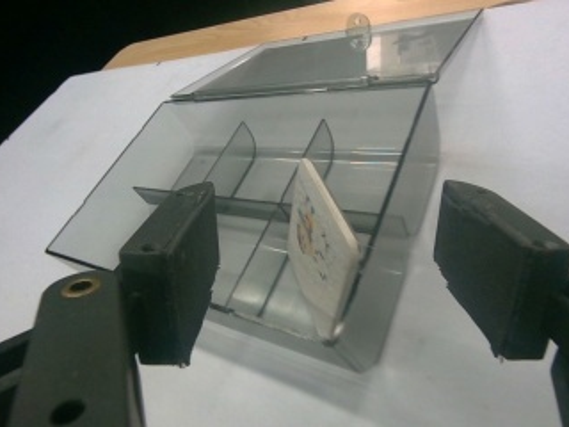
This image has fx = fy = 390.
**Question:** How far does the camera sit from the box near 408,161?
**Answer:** 5.9 inches or so.

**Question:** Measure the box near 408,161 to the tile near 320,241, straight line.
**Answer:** It comes to 1.8 inches.

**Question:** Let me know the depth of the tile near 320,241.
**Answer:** That's 5.7 inches.

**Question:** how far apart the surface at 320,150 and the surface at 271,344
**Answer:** Close to 4.1 inches.

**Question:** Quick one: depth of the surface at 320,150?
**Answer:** Around 8.4 inches.

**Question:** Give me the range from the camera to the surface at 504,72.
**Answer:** It's 8.5 inches away.

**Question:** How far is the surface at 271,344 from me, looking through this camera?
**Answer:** 6.8 inches or so.

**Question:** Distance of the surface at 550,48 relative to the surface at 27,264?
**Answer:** It's about 15.1 inches.

